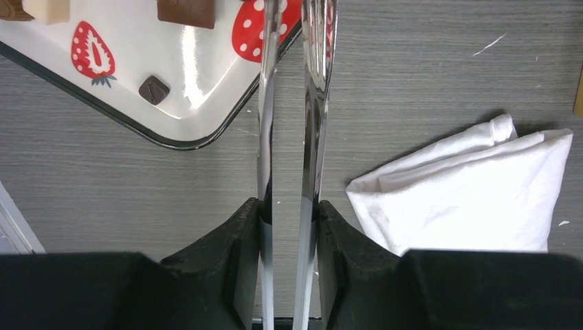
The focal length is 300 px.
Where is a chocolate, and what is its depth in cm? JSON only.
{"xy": [152, 91], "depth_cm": 22.8}
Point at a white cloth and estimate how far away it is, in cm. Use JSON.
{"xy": [462, 196], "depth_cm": 27.4}
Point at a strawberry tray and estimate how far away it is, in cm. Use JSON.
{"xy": [118, 56], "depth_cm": 21.9}
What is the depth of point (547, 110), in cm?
25.2
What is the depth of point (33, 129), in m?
0.256
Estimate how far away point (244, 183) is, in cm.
29.2
